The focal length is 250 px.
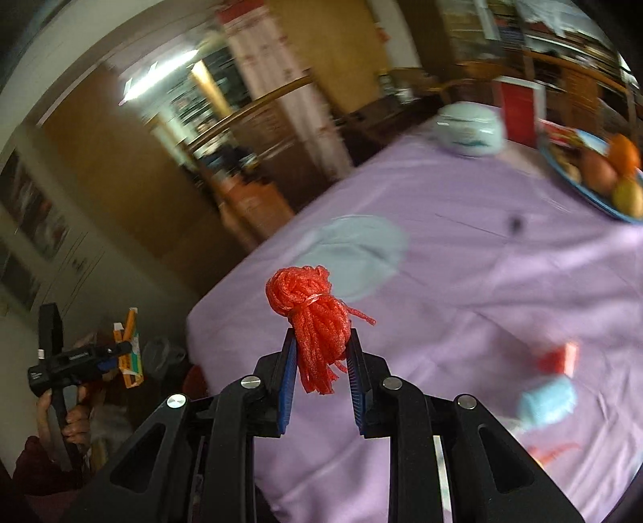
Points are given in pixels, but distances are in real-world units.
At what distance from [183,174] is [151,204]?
0.277 metres

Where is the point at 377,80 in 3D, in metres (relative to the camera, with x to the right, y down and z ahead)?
(0.493, -1.784, 1.723)

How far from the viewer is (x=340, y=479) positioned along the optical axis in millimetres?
174

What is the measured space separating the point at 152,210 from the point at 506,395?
1749 mm

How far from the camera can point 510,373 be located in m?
0.172

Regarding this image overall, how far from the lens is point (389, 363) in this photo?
0.233 m

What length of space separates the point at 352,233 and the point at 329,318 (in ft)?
0.881

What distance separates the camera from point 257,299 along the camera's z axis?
0.354 m

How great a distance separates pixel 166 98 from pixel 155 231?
422.9cm

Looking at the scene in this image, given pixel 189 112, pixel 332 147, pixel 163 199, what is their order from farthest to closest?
pixel 189 112, pixel 332 147, pixel 163 199

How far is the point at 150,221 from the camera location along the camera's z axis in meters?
1.277

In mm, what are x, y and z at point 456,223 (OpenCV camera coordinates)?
(183, -70, 300)

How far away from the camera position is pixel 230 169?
11.758 feet

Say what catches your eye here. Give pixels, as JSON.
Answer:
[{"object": "red net", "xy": [314, 317]}]

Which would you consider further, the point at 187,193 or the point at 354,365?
the point at 187,193

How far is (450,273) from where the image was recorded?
263mm

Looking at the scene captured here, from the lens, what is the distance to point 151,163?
1123 mm

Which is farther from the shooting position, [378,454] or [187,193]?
[187,193]
